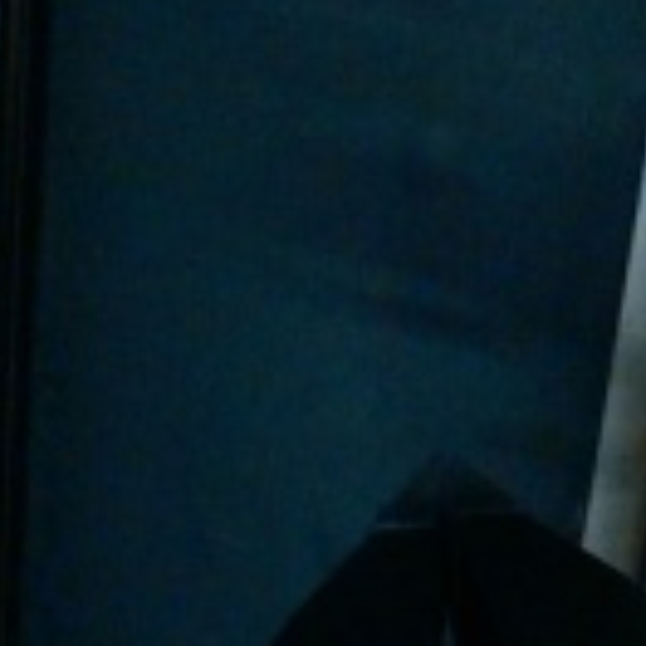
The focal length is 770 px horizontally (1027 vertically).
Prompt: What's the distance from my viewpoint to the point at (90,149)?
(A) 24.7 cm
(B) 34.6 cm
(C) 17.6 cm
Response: A

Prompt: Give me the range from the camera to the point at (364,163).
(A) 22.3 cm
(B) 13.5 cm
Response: A

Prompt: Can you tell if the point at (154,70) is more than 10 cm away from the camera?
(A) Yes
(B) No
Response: A

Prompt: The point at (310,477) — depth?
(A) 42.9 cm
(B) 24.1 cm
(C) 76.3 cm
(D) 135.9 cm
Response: B

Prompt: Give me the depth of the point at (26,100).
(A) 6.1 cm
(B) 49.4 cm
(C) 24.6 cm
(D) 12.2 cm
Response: C

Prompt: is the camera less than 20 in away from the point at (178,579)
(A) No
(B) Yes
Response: B

